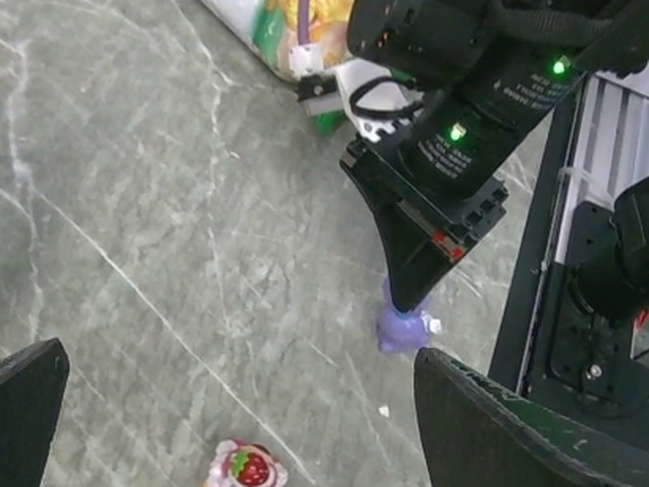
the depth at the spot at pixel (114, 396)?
436 millimeters
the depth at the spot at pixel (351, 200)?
582 millimeters
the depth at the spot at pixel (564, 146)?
696 millimeters
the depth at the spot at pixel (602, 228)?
635 millimeters
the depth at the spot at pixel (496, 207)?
410 millimeters
